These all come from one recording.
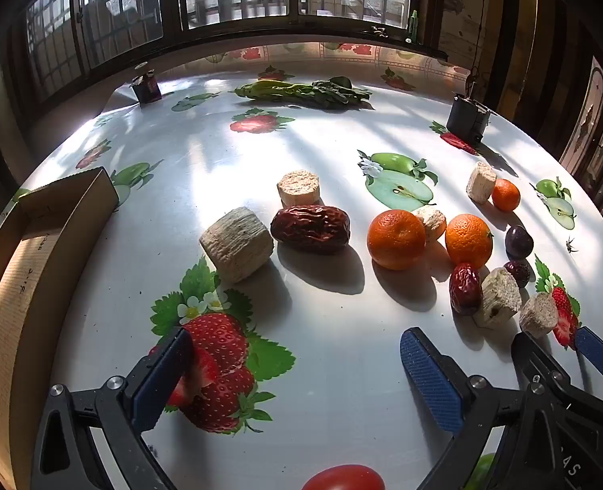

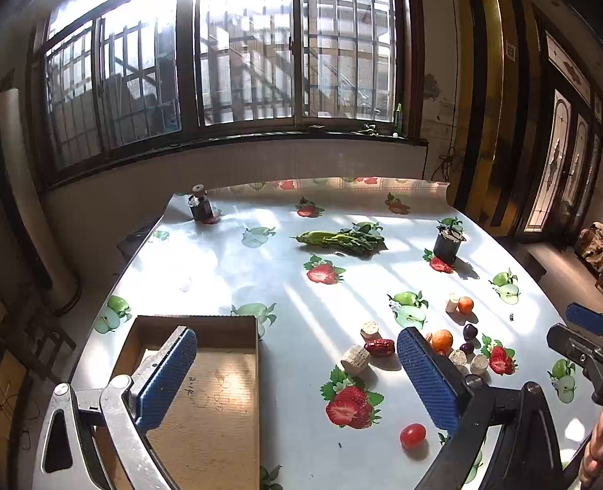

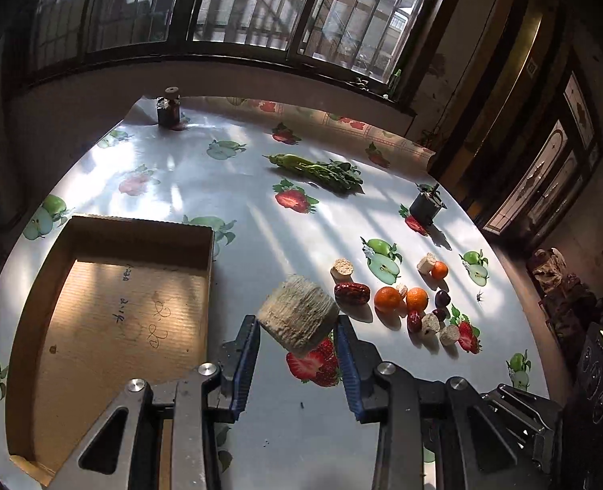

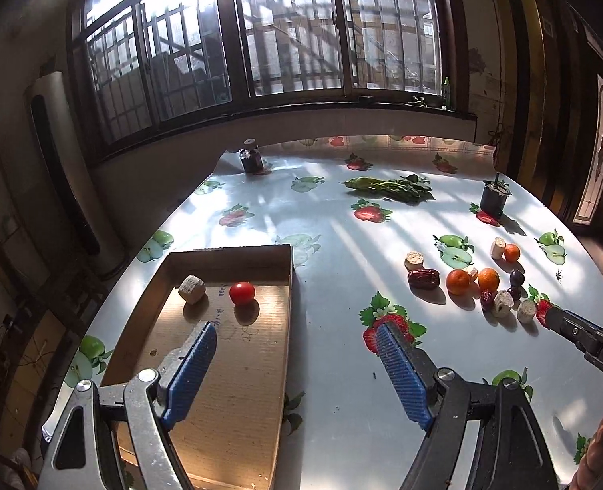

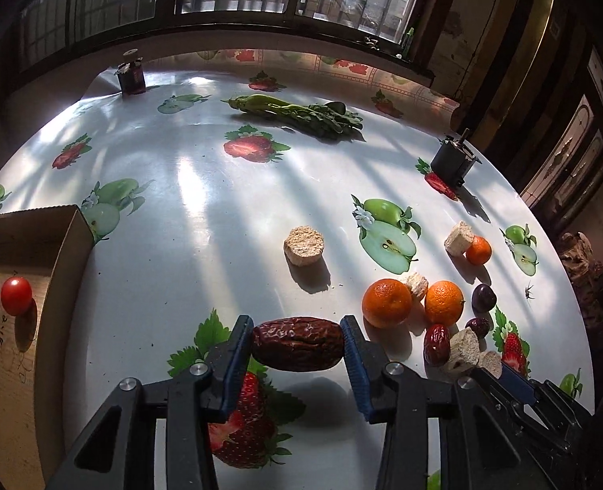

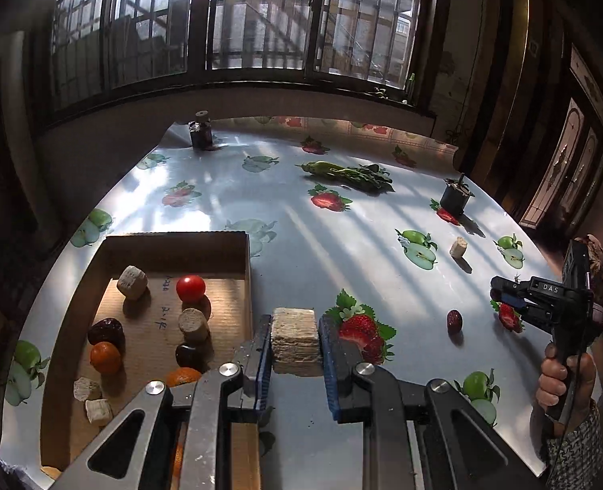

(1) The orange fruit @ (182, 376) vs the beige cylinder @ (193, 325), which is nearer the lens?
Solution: orange fruit
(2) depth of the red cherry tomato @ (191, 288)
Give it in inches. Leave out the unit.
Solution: 9.1
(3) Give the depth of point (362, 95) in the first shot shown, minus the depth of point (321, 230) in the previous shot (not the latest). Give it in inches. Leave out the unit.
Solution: 4.1
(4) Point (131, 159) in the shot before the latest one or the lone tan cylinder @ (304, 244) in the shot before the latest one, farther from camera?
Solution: point (131, 159) in the shot before the latest one
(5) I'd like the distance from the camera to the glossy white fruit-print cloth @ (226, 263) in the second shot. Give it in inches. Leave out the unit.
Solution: 19.3
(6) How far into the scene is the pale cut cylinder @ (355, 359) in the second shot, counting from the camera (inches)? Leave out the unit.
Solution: 11.0
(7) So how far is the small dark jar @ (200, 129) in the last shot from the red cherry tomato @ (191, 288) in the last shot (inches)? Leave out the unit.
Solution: 19.1
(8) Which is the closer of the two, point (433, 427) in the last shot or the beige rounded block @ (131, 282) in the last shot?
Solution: point (433, 427) in the last shot
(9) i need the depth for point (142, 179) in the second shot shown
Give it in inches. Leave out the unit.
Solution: 46.5
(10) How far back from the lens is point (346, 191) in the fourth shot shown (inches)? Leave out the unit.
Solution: 20.8
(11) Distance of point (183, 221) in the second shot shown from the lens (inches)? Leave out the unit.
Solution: 25.4
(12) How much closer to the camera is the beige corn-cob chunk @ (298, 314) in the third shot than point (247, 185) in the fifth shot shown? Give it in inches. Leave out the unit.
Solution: 4.5
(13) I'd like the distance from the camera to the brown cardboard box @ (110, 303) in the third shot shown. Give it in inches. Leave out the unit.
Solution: 7.7
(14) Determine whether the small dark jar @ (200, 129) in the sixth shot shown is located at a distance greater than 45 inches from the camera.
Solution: no
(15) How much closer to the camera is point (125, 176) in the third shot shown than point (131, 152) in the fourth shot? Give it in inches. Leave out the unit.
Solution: 39.2
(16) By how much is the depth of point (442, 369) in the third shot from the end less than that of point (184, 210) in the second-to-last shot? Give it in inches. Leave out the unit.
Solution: 4.6
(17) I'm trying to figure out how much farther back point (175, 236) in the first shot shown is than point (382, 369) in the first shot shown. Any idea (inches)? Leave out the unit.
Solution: 1.9
